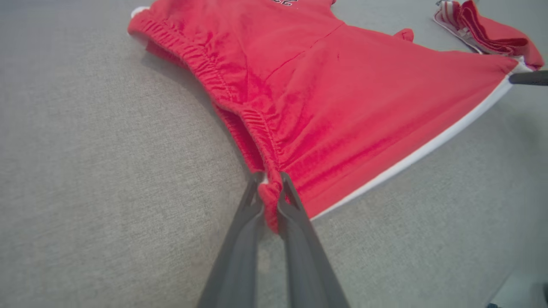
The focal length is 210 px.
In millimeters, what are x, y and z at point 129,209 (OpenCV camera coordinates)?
(-85, 27, 120)

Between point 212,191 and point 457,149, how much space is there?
0.24 m

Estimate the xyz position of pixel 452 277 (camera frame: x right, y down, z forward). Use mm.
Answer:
(133, 86, 154)

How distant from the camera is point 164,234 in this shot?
11.8 cm

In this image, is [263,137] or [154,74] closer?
[263,137]

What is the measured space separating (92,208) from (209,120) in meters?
0.09

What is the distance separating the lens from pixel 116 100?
155 millimetres

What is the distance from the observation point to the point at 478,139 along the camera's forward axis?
0.23 metres

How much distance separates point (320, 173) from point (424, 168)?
0.11 meters

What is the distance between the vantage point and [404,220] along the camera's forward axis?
16.2 cm

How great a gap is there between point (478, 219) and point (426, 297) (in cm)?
9.7

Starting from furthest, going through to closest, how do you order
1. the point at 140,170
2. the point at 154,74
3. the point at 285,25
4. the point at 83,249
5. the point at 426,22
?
1. the point at 426,22
2. the point at 285,25
3. the point at 154,74
4. the point at 140,170
5. the point at 83,249

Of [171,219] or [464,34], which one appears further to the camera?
[464,34]

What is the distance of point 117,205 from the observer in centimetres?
12.0

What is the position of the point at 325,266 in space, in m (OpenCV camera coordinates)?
(0.015, 0.031, 0.063)

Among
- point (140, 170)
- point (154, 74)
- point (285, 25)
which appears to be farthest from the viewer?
point (285, 25)

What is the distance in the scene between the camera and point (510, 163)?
9.12 inches

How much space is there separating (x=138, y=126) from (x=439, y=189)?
24.9 centimetres

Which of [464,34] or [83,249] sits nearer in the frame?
[83,249]

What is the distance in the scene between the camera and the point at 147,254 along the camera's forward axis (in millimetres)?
112

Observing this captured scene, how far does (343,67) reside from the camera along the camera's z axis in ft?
0.69

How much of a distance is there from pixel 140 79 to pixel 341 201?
18.3 cm

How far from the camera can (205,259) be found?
118mm
